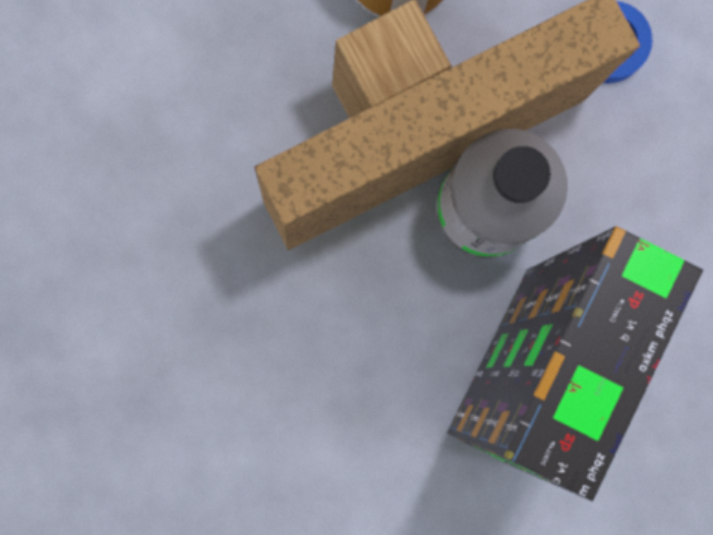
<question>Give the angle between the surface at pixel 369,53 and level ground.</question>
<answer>0 deg</answer>
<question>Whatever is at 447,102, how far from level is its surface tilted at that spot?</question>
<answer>0 deg</answer>
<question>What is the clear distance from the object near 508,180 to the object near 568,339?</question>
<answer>0.6 in</answer>
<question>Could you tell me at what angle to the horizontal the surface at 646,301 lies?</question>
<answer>0 deg</answer>
